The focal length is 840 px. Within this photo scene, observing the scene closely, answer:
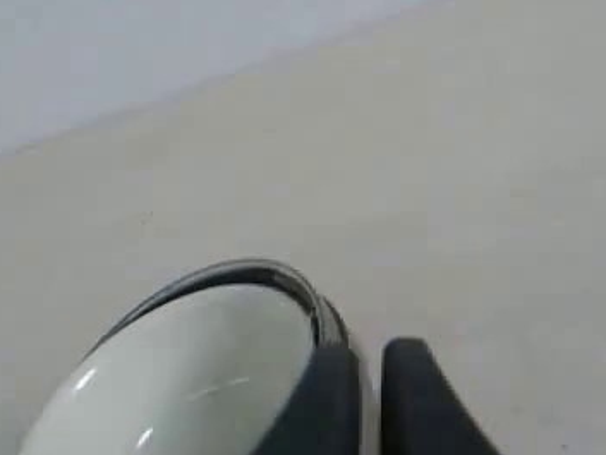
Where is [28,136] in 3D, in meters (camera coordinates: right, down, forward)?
(-0.272, -0.092, 0.867)

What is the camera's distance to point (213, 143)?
2.213ft

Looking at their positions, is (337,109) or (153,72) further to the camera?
(153,72)

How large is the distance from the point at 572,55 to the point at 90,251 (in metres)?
0.376

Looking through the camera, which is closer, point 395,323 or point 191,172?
point 395,323

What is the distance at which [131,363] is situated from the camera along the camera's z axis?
0.387 meters

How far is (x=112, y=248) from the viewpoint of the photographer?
637 millimetres

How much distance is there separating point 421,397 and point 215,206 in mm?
509

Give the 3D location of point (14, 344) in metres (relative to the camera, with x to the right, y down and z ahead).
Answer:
(-0.197, 0.079, 0.610)

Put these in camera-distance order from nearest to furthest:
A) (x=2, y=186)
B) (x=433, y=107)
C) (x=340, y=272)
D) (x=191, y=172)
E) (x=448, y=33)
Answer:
(x=340, y=272) < (x=433, y=107) < (x=448, y=33) < (x=191, y=172) < (x=2, y=186)

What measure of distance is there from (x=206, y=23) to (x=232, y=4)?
33 millimetres

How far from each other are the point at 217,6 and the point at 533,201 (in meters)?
0.369

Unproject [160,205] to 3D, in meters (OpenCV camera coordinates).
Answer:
(-0.107, -0.017, 0.647)

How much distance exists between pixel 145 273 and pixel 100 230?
0.100 metres

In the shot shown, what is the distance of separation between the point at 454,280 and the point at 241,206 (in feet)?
0.673

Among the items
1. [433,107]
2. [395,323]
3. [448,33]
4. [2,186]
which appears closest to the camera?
[395,323]

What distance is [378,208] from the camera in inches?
19.51

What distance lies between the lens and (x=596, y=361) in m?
0.340

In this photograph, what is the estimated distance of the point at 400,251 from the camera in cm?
45.6

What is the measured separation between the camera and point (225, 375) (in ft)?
1.289

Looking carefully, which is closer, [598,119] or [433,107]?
[598,119]

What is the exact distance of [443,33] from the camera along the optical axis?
1.991 feet

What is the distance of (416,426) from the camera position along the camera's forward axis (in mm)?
91
